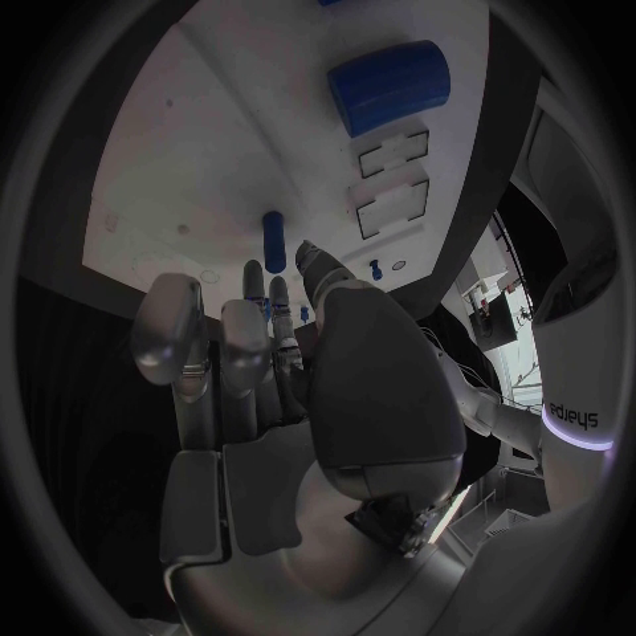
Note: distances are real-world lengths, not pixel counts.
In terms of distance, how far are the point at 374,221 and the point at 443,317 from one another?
55.14 inches

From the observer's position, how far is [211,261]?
0.489ft

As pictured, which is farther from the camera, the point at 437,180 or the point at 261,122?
the point at 437,180

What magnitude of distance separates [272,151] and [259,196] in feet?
0.088

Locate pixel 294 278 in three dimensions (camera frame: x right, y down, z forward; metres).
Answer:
(-0.023, -0.039, 0.226)

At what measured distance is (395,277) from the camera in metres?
0.282

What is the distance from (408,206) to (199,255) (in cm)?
18.8

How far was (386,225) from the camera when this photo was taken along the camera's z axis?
0.153 meters

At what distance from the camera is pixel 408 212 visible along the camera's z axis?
14.0cm

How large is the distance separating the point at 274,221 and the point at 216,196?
44 millimetres

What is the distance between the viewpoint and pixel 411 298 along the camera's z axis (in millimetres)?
413

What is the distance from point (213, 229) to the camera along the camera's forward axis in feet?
0.393

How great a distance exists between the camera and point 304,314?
289mm

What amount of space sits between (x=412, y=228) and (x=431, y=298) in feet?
1.209

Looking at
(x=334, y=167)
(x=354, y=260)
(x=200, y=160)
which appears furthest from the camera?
(x=354, y=260)

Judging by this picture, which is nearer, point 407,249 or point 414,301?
point 407,249

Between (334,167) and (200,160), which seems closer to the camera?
(200,160)

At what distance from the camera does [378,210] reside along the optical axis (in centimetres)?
13.5

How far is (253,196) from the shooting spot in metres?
0.109

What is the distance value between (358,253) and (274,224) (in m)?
0.119

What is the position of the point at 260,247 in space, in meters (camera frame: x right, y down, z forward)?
(-0.047, -0.050, 0.153)

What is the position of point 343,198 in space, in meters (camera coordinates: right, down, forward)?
(0.026, -0.082, 0.141)

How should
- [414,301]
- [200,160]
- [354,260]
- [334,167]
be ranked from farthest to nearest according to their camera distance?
[414,301], [354,260], [334,167], [200,160]
